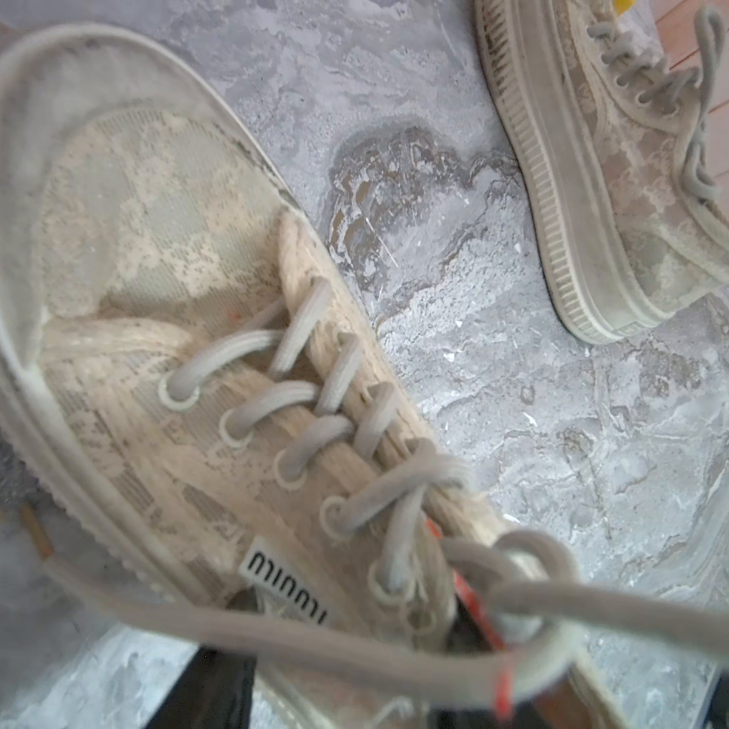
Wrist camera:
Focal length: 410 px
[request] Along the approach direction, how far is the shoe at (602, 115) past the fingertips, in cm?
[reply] 19cm in the pointing direction.
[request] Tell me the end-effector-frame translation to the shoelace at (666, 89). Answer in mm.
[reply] It's 167mm right, 115mm up and 187mm forward.
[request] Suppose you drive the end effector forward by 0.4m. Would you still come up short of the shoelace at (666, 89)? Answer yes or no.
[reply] no
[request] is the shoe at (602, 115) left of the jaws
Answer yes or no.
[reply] no
